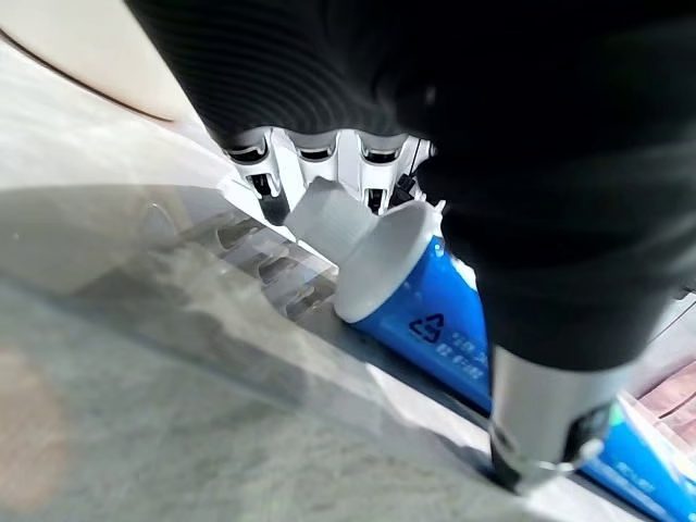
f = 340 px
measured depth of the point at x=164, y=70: 204 mm
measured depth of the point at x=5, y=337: 72 mm
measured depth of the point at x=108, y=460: 68 mm
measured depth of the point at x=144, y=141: 175 mm
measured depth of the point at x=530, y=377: 82 mm
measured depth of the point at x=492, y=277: 64 mm
